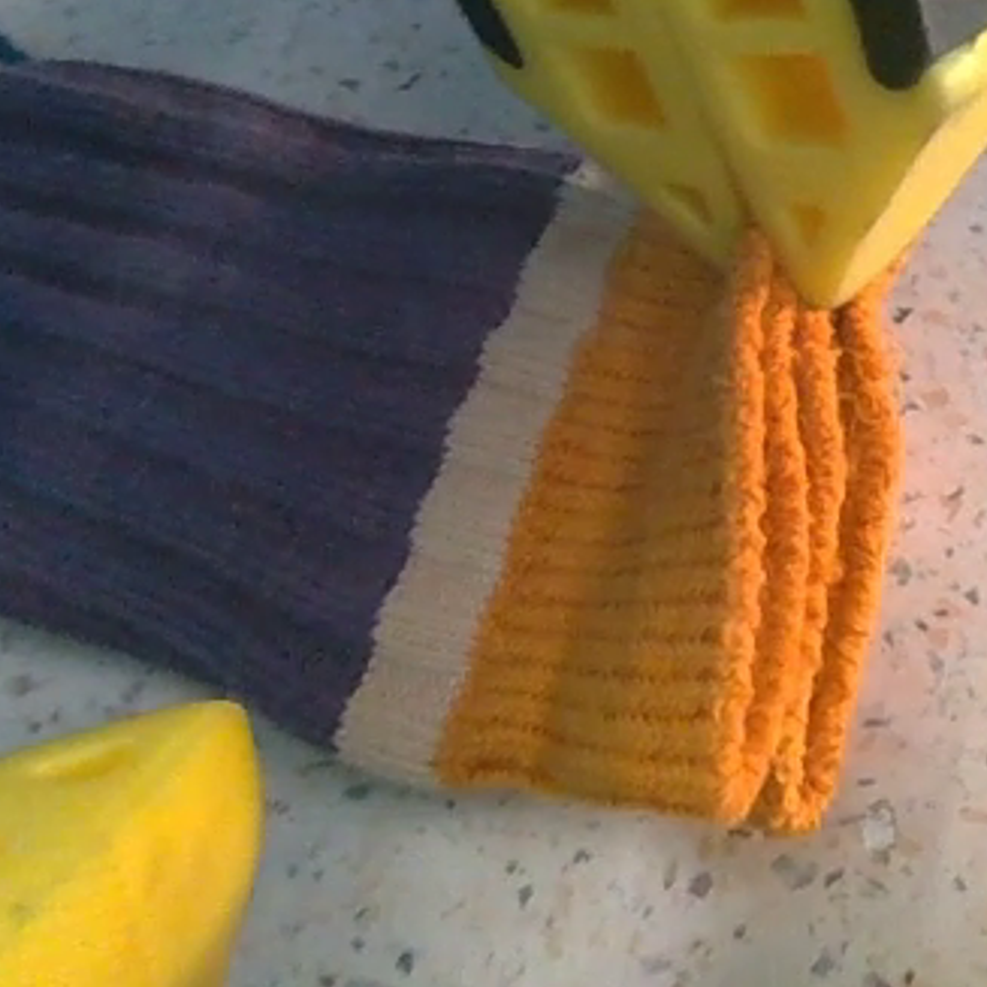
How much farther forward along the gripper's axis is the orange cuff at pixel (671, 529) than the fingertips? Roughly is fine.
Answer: 3 centimetres.
